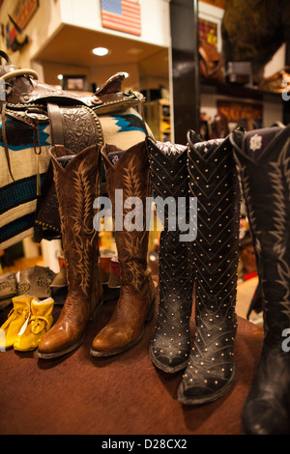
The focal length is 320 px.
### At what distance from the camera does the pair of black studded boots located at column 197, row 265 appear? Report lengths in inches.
22.1

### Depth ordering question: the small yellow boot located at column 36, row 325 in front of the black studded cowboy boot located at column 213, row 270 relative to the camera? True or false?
false

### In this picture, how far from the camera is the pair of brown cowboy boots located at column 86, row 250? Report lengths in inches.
25.9

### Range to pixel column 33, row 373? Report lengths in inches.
21.9

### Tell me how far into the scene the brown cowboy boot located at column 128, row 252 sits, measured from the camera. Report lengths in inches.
24.9

